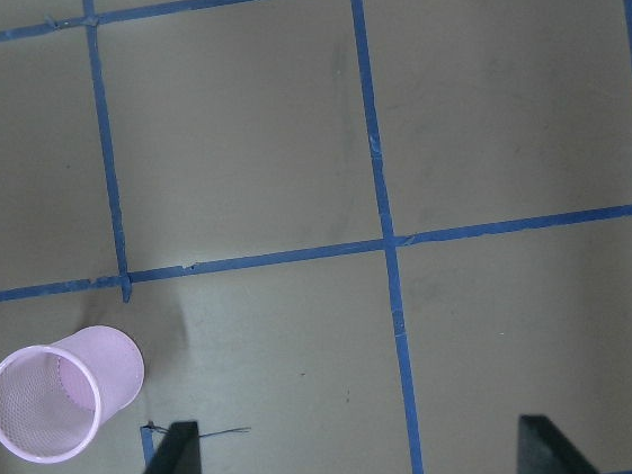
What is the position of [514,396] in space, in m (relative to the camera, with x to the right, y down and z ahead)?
(0.180, 0.146, 0.475)

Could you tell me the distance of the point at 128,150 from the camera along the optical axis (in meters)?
0.483

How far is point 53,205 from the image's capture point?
1.600 ft

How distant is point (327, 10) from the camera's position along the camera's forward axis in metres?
0.472

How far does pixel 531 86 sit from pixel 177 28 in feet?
1.057

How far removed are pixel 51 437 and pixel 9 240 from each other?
0.617 feet

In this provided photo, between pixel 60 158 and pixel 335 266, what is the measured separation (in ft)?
0.897

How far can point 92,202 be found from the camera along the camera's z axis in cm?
48.6

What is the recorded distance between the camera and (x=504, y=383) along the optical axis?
0.475 metres

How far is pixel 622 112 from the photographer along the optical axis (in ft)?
1.521

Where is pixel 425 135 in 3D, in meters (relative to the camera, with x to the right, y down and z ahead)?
(0.098, -0.091, 0.472)

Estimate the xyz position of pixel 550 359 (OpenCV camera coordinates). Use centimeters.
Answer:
(21.2, 11.1, 47.3)

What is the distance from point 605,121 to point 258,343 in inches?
14.58

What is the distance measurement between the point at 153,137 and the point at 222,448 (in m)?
0.295

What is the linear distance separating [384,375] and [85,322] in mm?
283

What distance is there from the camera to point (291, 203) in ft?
1.570

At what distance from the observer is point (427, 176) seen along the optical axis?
473 mm

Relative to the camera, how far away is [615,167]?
1.526 feet
